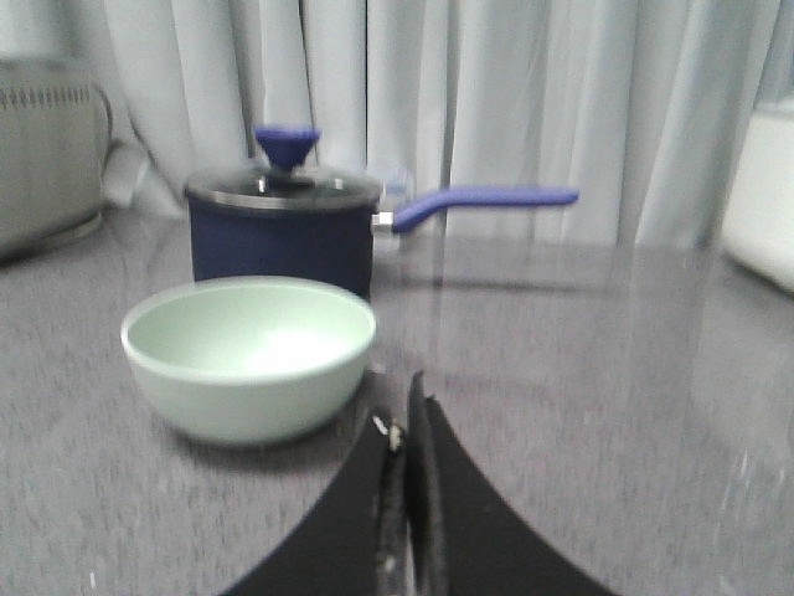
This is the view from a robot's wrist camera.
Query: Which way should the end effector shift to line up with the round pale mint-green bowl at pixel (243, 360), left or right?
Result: left
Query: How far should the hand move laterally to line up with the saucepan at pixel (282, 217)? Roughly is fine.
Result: 4 in left
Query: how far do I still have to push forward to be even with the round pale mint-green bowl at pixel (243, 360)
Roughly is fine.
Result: about 10 in
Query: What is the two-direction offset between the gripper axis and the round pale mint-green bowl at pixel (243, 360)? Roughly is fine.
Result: 4 in left / 4 in down
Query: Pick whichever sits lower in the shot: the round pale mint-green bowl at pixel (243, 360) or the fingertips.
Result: the fingertips
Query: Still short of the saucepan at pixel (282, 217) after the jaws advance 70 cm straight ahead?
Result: nope
